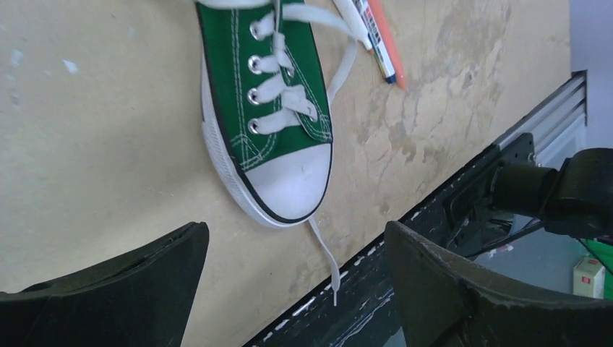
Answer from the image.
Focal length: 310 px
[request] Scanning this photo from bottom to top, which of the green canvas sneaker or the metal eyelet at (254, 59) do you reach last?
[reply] the metal eyelet
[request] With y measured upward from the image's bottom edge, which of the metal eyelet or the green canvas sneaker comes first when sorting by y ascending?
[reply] the green canvas sneaker
